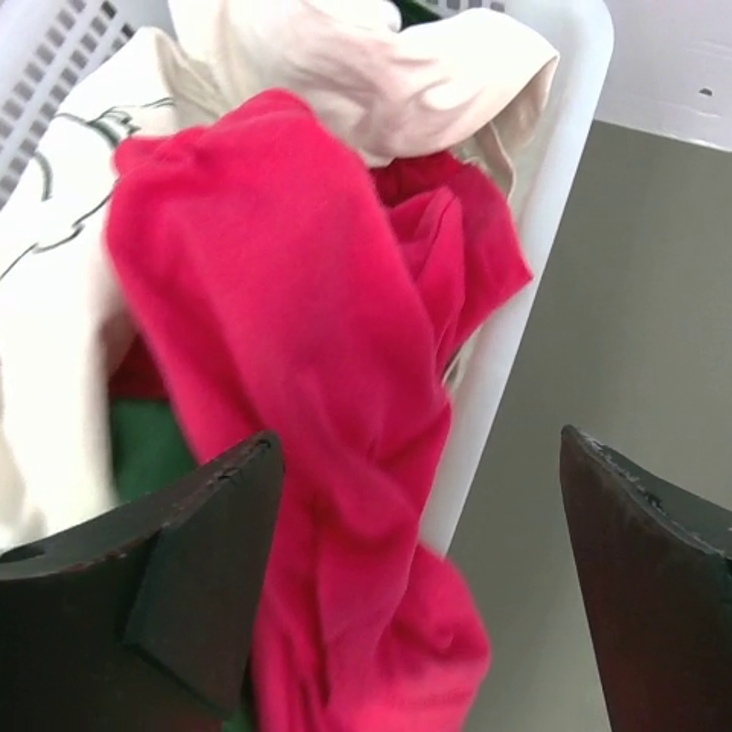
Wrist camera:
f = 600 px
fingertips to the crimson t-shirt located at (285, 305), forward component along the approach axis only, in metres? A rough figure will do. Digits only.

0.03

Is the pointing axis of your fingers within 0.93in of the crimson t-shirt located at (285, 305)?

No.

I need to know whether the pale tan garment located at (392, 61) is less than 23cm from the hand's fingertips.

Yes.

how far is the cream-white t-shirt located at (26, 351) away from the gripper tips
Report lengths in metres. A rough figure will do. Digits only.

0.13

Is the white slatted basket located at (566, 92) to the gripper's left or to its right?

right

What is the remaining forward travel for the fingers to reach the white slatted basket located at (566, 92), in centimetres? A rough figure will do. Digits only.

15

